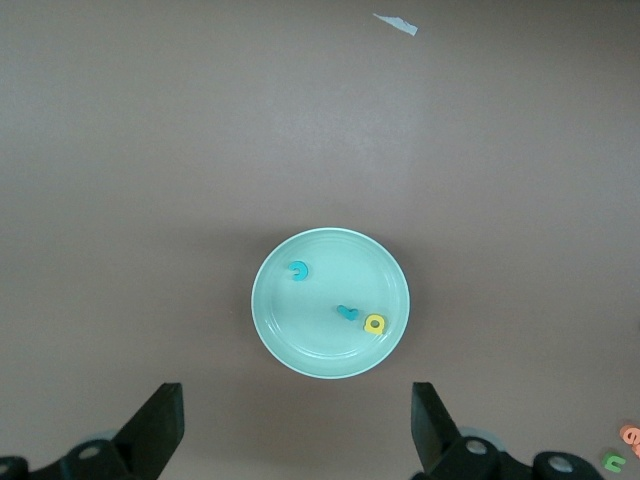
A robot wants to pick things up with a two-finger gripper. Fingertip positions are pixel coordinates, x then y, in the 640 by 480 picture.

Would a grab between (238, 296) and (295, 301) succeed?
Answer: Yes

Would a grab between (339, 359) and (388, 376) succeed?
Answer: No

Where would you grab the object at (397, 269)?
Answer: [[352, 312], [413, 331]]

